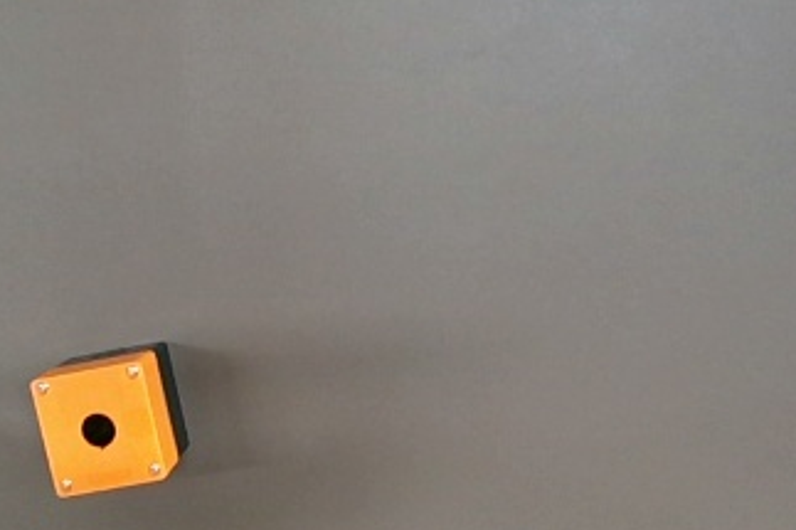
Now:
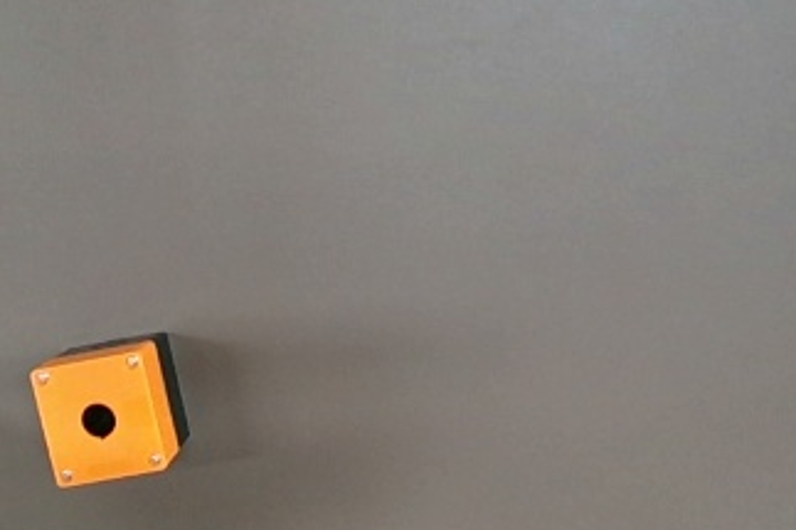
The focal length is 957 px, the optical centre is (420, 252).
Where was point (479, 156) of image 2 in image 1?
[478, 166]
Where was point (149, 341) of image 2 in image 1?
[149, 351]
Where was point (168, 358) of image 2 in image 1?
[168, 368]
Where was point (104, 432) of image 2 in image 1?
[104, 442]
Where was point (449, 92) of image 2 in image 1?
[449, 102]
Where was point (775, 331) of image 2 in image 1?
[773, 341]
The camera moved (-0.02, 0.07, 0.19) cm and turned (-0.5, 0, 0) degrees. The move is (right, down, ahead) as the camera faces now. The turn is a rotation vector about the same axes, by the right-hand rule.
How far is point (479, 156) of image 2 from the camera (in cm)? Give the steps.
Match in image 1: (478, 166)
Lens distortion: small
Corrected for the turn = (478, 166) rotated by (0.5, 0, 0) degrees = (478, 158)
Disparity in y = 158 - 156 = 2 px, too small to triangulate
Depth by eye ≈ 63.2 cm
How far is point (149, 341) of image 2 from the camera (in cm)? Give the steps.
Match in image 1: (149, 351)
Lens distortion: small
Corrected for the turn = (149, 351) rotated by (0.5, 0, 0) degrees = (149, 343)
Disparity in y = 343 - 341 = 2 px, too small to triangulate
Depth by eye ≈ 63.0 cm
